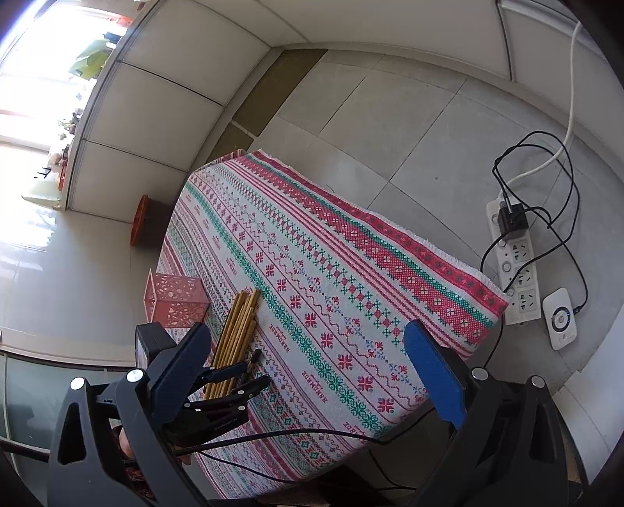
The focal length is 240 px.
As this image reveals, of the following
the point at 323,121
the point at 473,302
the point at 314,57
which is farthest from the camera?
the point at 314,57

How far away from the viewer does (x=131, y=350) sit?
0.539m

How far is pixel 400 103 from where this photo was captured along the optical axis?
1.570 feet

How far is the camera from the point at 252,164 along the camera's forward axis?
1.220 ft

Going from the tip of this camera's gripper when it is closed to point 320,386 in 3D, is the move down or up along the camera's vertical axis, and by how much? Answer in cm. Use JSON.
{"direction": "down", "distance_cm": 9.3}

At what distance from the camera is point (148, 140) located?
86.7 centimetres

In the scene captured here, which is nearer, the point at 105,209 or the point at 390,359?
the point at 390,359

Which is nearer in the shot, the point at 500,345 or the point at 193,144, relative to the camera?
the point at 500,345

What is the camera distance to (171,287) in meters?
0.350

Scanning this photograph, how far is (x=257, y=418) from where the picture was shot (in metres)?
0.270

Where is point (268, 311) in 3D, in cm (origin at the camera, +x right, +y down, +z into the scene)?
(-4.7, 6.5, 28.2)

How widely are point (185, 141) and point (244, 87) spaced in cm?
40.3

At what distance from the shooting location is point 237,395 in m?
0.238

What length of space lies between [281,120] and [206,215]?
0.548 metres

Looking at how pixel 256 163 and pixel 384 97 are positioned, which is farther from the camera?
pixel 384 97

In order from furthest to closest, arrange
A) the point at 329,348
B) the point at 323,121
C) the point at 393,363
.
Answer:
the point at 323,121 > the point at 329,348 > the point at 393,363

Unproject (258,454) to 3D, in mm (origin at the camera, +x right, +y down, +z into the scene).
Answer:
(-72, 287, 258)

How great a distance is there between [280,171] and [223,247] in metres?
0.151

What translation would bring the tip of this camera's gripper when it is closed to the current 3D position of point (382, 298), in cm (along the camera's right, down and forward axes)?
(6.1, -0.3, 6.2)

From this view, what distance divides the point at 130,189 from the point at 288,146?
893 mm

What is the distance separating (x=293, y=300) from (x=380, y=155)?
1.366 feet

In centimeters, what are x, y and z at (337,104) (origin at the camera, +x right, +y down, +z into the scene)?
(8.7, -46.2, 61.5)

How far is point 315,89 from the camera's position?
69.3 cm

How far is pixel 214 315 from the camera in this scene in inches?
14.42

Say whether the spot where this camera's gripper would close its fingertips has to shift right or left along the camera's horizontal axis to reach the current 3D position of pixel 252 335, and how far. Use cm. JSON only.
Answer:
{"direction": "left", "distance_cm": 7.4}

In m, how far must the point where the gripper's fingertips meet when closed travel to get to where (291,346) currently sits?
0.138

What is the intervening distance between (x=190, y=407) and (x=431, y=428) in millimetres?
428
